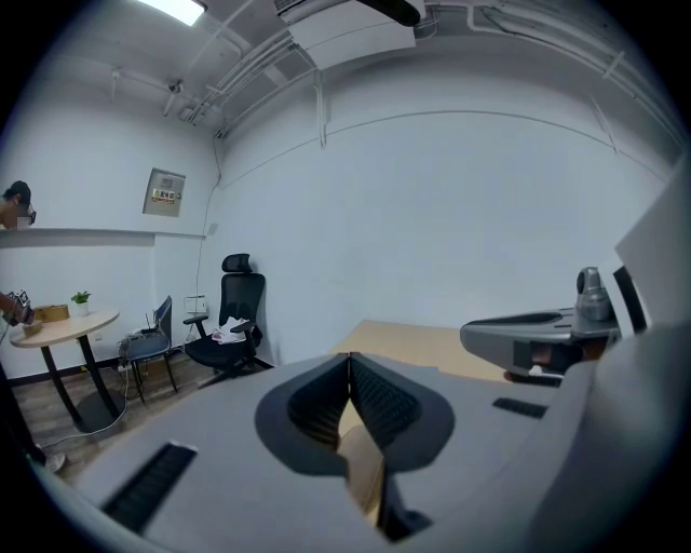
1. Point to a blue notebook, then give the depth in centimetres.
Not in view
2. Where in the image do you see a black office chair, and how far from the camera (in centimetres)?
column 232, row 313, 128.4cm
